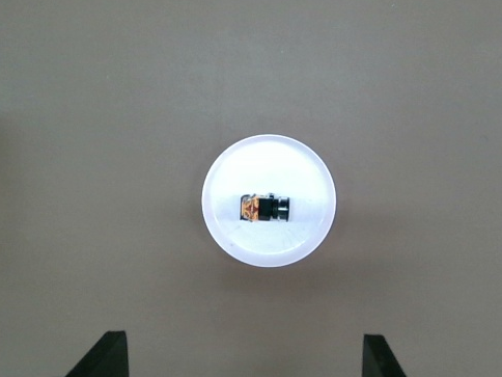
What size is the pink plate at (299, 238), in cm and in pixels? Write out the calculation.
Actual size ≈ 18.5 cm
Edges: (201, 200), (335, 200)
Size in pixels = 335 − 201 = 134 px
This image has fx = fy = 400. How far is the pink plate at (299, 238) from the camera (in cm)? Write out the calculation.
Distance from the camera = focal length × actual size ÷ size in pixels = 400 × 18.5 ÷ 134 = 55.2 cm
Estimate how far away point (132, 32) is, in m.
0.543
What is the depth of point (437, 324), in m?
0.591
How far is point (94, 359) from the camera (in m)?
0.127
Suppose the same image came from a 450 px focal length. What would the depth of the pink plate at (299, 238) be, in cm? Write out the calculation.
Distance from the camera = focal length × actual size ÷ size in pixels = 450 × 18.5 ÷ 134 = 62.1 cm
